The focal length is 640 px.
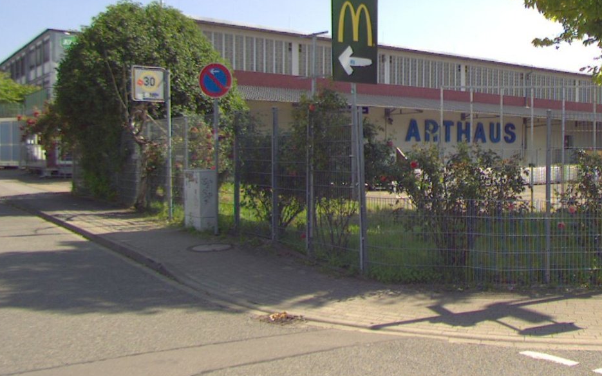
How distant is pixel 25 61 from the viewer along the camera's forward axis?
217 feet

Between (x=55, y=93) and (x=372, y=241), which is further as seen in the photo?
(x=55, y=93)

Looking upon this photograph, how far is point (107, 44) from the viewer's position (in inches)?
704

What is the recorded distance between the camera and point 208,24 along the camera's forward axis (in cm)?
3326

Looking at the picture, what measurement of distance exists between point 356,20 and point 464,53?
35224mm

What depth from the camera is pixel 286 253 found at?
973 centimetres

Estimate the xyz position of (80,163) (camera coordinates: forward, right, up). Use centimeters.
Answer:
(2076, -648, 72)

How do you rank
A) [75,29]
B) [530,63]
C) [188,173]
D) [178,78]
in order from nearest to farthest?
[188,173]
[178,78]
[75,29]
[530,63]

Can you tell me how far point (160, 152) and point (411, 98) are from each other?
2554 cm

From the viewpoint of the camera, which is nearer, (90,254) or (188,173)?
(90,254)

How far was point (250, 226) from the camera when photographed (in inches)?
475

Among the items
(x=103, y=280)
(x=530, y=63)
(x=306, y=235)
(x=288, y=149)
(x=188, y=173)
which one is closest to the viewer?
(x=103, y=280)

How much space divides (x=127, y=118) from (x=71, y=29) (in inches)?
131

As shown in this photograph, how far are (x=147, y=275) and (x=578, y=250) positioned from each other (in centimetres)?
606

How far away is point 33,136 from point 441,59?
27.0 metres

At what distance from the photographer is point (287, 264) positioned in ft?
29.5

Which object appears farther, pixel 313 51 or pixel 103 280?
pixel 313 51

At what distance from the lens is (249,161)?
11.3 metres

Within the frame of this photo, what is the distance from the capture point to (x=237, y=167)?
1122 cm

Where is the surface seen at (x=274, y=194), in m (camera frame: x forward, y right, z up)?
(10.44, -0.38, -0.10)

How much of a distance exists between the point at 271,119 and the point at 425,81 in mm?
31874

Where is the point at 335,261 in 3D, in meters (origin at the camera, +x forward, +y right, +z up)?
(8.88, 0.49, -0.98)

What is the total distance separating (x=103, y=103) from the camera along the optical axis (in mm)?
17529
